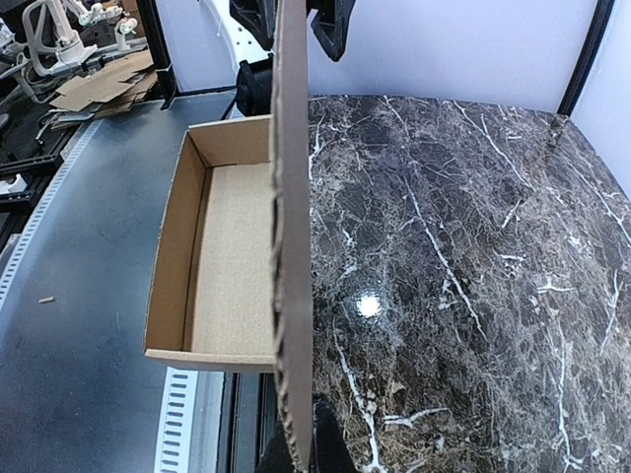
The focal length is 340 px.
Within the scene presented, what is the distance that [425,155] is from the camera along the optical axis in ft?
1.798

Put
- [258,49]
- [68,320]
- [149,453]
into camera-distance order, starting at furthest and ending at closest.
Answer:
[258,49] → [68,320] → [149,453]

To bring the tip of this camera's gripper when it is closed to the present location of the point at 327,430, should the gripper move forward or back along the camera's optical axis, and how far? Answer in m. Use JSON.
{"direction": "back", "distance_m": 0.021}

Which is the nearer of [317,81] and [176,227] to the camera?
[176,227]

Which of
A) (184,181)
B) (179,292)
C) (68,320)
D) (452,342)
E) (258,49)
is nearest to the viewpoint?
(179,292)

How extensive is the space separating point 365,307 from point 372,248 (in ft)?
0.281

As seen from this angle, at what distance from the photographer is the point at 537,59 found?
23.70 inches

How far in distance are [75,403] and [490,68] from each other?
98.1 centimetres

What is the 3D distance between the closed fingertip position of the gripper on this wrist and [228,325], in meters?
0.136

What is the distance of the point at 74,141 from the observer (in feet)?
2.089

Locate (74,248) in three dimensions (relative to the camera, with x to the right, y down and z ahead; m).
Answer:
(-0.366, 0.017, 0.448)

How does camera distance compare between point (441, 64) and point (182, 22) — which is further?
point (441, 64)

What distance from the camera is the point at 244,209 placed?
0.855 ft

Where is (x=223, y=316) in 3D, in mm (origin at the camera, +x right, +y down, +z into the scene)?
(-56, 54, 221)

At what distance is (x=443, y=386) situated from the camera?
322 millimetres

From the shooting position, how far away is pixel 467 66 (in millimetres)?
643

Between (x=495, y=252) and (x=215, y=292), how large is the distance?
0.381 m

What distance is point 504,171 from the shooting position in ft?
1.709

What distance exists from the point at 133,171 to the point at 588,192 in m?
0.855

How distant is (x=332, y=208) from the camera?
0.479m

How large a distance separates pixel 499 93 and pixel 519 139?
19.2cm

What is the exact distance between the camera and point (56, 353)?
346mm

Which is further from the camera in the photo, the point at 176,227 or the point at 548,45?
the point at 548,45

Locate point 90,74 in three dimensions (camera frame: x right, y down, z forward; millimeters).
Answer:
(-702, -531, 854)

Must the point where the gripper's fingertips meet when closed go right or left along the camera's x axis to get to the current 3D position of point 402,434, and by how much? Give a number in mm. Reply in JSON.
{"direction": "right", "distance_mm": 98}

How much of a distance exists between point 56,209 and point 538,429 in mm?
804

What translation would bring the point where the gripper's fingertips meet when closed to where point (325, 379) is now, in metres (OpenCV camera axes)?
(0.020, 0.098, 0.241)
